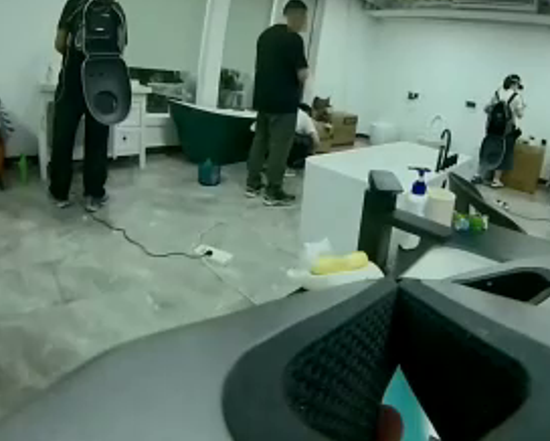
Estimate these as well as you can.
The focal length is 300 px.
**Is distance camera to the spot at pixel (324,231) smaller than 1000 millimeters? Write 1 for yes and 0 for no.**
0

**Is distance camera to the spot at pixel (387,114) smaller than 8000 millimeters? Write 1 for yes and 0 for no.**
1

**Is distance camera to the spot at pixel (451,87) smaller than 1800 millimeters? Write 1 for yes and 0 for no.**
0

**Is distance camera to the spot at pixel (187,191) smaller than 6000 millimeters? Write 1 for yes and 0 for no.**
1

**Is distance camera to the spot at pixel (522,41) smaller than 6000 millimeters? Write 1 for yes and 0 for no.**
1

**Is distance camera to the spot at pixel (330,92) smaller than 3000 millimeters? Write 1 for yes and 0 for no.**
0

